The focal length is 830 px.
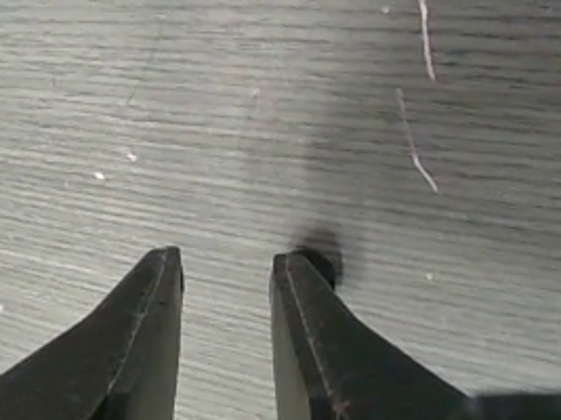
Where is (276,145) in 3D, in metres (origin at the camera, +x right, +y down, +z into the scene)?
(-0.001, -0.013, 0.166)

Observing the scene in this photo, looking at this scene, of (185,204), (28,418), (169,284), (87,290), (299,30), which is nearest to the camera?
(28,418)

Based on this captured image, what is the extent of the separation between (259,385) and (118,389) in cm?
11.4

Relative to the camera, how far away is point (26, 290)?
22.0 centimetres

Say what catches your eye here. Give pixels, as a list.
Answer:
- small black earbud [322,263]

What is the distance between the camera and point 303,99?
0.520ft

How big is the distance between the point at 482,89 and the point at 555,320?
46 mm

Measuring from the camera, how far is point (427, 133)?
15.1 cm

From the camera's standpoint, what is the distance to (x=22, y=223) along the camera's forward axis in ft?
0.69

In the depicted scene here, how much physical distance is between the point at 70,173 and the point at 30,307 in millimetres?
49

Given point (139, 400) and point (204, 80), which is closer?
point (139, 400)

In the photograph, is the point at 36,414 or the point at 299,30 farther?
the point at 299,30

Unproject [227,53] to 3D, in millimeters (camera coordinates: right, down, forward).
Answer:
(-10, -31, 161)

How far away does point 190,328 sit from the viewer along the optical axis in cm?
19.9

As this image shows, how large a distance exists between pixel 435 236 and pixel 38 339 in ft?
0.40

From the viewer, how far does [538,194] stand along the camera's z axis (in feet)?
0.48

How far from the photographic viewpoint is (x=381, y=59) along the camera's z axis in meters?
0.15

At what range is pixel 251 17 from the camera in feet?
0.51
